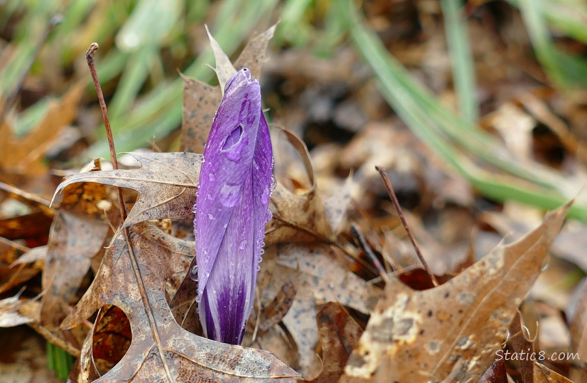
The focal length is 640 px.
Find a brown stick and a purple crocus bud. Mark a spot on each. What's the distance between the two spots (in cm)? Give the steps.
Brown stick: pixel (404, 222), depth ≈ 10.9 cm
Purple crocus bud: pixel (234, 209), depth ≈ 9.4 cm
Difference across the image ≈ 2.8 cm
Depth difference = 10.9 - 9.4 = 1.5 cm
Distance = √(difference across the image² + depth difference²) = √(2.8² + 1.5²) = 3.2 cm
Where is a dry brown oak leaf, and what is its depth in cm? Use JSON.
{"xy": [180, 190], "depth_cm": 10.1}
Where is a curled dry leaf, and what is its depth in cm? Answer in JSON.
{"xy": [72, 245], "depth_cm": 11.7}
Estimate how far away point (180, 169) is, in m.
0.10
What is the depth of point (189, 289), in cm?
10.5
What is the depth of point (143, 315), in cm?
10.0
